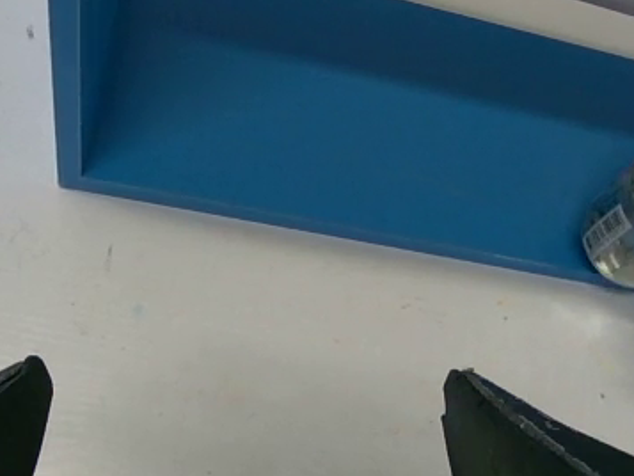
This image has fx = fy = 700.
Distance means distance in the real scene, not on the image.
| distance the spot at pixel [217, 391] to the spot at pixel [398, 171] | 6.9 inches |
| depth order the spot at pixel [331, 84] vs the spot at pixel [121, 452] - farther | The spot at pixel [331, 84] |
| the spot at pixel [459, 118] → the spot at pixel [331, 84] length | 3.4 inches |
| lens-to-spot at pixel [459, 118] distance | 18.2 inches |
